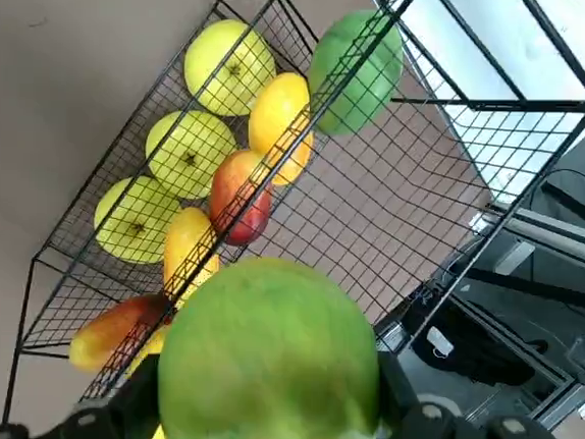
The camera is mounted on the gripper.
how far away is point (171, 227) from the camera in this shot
387 millimetres

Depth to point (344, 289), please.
685 millimetres

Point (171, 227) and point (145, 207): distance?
107 millimetres

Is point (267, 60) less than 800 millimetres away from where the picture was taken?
Yes

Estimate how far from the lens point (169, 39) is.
512 millimetres

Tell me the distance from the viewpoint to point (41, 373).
588 millimetres

